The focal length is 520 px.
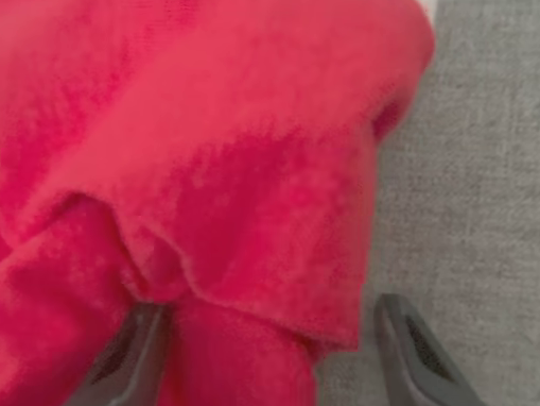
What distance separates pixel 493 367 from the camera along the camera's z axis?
87 millimetres

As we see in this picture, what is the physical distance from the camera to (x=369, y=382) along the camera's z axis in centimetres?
9.3

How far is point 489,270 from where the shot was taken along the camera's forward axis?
0.093 metres

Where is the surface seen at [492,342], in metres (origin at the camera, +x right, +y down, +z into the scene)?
(0.040, 0.025, 0.088)

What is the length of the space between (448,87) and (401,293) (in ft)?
0.141

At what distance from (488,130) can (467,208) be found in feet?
0.053

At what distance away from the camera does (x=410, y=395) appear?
7.9cm

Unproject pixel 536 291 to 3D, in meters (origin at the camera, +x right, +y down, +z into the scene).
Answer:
(0.048, 0.015, 0.089)

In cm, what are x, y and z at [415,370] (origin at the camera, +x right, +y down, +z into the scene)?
(2.4, 2.7, 8.1)

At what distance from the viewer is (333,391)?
0.094 m

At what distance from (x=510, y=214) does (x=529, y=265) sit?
1.0cm

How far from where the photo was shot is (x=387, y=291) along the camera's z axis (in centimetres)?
9.7

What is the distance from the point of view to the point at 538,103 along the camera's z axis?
0.330 ft

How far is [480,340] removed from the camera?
89 mm

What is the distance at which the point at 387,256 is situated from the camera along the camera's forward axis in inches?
3.92

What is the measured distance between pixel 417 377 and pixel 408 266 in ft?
0.080
